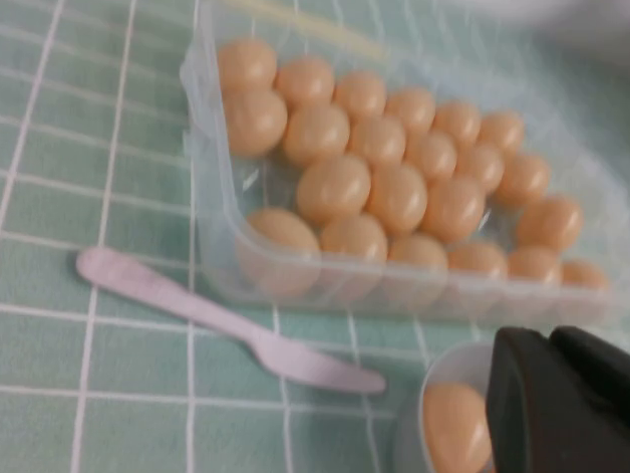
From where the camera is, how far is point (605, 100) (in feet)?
2.53

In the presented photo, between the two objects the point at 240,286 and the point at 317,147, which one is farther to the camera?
the point at 317,147

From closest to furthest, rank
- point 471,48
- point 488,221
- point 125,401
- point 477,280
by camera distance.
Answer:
point 125,401 < point 477,280 < point 488,221 < point 471,48

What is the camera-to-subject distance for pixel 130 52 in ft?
1.44

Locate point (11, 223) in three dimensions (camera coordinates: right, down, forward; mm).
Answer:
(-153, -7, 312)

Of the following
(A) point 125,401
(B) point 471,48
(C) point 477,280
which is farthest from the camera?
(B) point 471,48

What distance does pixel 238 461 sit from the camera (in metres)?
0.28

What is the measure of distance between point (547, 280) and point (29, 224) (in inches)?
12.20

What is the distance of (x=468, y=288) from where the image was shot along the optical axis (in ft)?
1.18

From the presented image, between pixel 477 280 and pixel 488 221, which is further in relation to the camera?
pixel 488 221

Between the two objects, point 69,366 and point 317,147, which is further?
point 317,147

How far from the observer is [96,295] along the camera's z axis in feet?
1.00

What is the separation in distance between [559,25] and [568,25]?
0.01 m

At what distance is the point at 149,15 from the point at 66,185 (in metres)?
0.20

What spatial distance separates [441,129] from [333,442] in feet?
0.87

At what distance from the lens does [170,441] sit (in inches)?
10.83

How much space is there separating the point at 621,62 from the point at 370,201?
677 mm

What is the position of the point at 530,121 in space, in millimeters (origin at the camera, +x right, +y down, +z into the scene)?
(185, -99, 529)

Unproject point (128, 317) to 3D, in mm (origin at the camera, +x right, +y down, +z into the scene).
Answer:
(-92, 40, 304)

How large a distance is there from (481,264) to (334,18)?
337 mm

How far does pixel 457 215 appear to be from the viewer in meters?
0.40

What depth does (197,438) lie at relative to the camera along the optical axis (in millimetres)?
281

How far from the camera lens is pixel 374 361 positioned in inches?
13.75
